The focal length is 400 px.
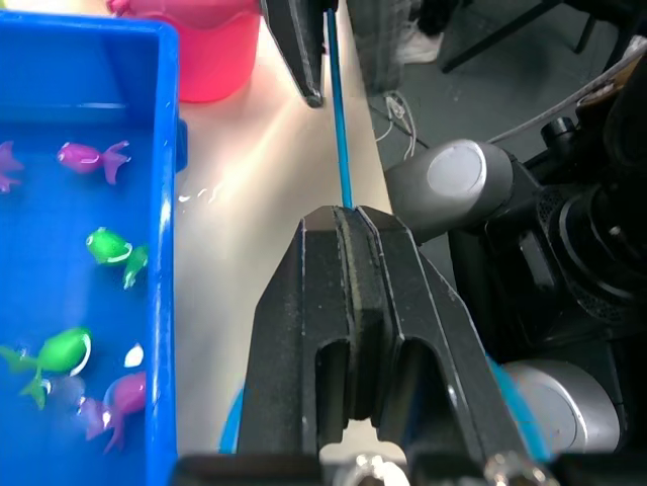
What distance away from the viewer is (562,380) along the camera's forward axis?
1.125ft

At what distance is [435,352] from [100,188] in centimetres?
24.6

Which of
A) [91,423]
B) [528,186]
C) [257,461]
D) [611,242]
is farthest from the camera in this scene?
[528,186]

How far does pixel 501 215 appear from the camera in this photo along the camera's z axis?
416 millimetres

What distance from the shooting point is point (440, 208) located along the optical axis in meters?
0.430

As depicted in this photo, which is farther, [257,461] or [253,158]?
[253,158]

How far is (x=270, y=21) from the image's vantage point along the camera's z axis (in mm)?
104

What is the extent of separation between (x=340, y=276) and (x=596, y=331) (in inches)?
14.49

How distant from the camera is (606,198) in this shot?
1.016 ft

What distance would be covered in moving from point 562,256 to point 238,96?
1.022 ft

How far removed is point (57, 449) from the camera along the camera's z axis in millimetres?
184

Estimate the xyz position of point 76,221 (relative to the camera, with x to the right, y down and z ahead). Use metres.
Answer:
(-0.145, -0.011, 0.233)

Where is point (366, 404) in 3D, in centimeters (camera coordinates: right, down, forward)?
(0.7, 2.7, 6.6)

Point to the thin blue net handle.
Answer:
[342, 152]

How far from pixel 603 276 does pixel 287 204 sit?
26.3 cm

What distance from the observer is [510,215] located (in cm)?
40.3

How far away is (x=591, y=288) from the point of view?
0.327m

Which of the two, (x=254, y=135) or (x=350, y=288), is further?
(x=254, y=135)
